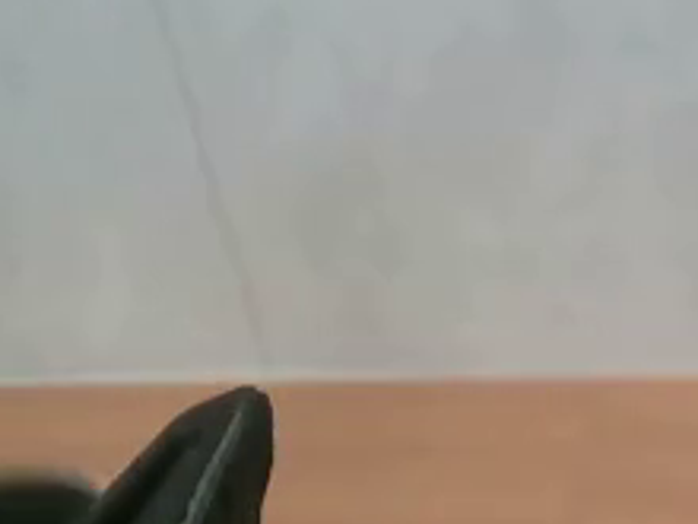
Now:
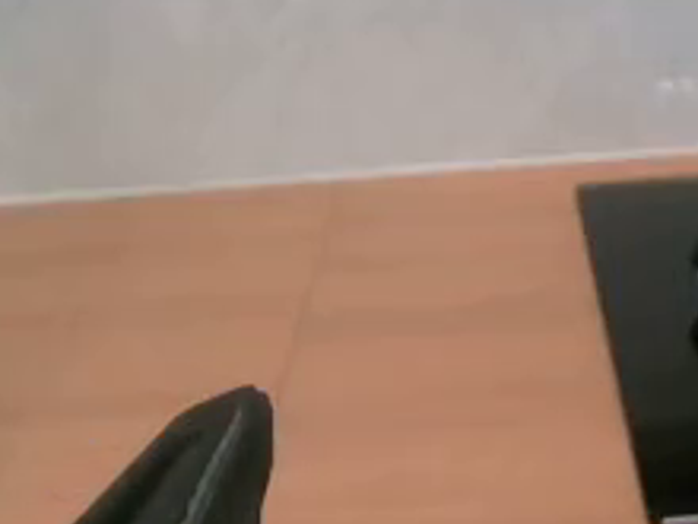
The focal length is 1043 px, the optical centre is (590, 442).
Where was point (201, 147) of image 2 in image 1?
[477, 333]
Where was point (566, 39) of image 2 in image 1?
out of view
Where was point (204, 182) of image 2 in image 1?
[477, 368]
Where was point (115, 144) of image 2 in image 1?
[402, 327]
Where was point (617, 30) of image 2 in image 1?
out of view
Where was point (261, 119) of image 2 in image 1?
[534, 312]
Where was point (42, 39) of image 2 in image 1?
[350, 240]
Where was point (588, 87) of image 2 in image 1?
out of view
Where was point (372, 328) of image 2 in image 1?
out of view
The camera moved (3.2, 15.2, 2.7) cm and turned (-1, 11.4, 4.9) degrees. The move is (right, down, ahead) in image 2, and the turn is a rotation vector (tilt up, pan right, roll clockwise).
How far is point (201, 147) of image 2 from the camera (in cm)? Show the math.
Match in image 1: (477, 333)
Lens distortion: small
Without the rotation = (477, 333) rotated by (1, -11.4, -4.9) degrees = (249, 329)
Disparity in y = 329 - 147 = 182 px
Pixels from centre = 329 - 442 = -113 px
Depth = (focal length × move down - pixels from centre × move ahead) / disparity = (1043 × 15.2 - (-113) × 2.7) / 182 = (15853.6 - (-305.1)) / 182 = 16158.7 / 182 = 88.8 cm
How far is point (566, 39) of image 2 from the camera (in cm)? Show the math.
Match in image 1: out of view, so can't triangulate
Depth by eye ≈ 86.6 cm
